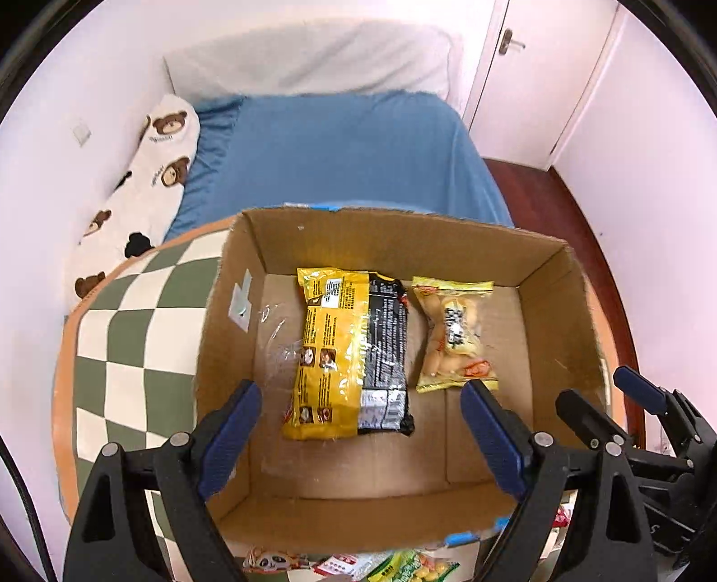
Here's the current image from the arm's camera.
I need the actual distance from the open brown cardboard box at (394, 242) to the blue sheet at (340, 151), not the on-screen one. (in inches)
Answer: 32.9 in.
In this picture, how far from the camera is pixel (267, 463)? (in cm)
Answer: 20.3 cm.
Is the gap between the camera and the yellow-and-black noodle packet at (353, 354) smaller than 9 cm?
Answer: Nope.
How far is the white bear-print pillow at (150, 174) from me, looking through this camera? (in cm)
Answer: 75.1 cm.
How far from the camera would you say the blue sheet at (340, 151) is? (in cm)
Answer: 92.3 cm.
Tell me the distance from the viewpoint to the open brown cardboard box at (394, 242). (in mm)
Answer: 237 mm.
